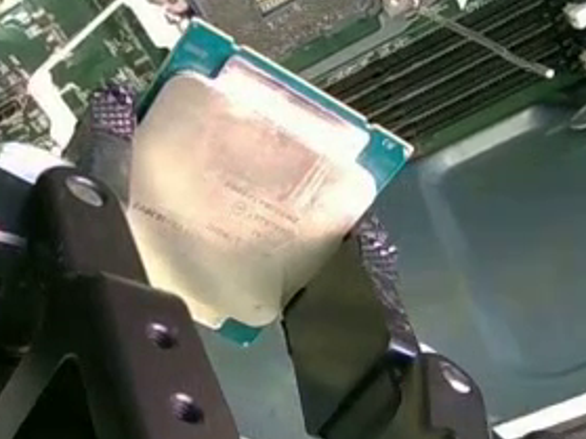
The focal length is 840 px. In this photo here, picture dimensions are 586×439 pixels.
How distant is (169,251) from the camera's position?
149 mm

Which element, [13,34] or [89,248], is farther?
[13,34]

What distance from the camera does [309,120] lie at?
0.142 metres

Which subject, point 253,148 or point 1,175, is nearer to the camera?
point 1,175

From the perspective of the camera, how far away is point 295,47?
31.4 cm

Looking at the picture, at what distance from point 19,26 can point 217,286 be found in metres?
0.190

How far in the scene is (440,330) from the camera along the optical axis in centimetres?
27.0

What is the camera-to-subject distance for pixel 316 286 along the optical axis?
154 mm

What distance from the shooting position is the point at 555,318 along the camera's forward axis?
0.835 feet

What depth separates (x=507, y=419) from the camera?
222 millimetres

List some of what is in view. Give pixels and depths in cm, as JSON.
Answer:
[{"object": "cpu", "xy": [259, 175], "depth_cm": 14.3}]

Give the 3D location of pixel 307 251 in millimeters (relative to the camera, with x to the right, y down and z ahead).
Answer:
(2, 6, 153)

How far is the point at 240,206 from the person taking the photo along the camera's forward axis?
14.6 centimetres

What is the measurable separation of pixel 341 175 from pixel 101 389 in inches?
3.01

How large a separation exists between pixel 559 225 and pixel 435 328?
55 millimetres

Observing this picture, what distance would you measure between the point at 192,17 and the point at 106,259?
0.716 feet

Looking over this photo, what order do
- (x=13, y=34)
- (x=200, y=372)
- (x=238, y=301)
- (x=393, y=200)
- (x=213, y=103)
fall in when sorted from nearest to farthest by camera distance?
(x=200, y=372), (x=213, y=103), (x=238, y=301), (x=13, y=34), (x=393, y=200)

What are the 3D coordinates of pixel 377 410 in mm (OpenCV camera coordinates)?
(12, 28, 126)
